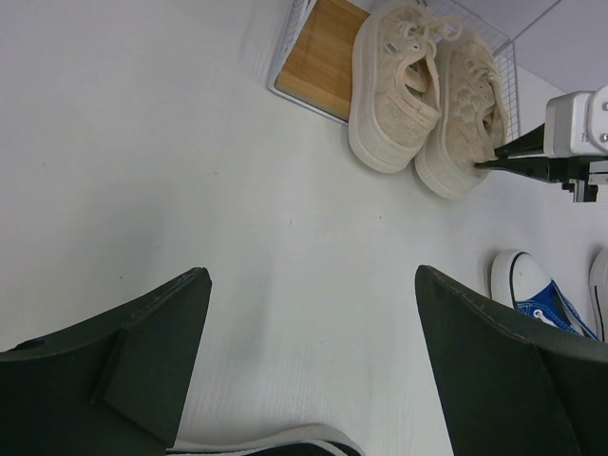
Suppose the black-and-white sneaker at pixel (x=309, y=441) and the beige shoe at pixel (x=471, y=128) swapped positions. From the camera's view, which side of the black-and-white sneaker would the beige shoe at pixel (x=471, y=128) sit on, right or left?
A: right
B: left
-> B
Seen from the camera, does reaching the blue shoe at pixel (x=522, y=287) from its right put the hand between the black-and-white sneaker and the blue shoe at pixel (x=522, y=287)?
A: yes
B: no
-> B
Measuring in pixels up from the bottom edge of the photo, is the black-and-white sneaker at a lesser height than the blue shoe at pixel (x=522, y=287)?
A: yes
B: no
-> A
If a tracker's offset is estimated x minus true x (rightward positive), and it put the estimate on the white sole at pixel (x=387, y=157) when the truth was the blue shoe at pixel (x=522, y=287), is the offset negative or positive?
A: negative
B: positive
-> A
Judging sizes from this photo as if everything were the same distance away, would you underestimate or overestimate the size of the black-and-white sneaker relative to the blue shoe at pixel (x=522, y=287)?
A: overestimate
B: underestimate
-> A
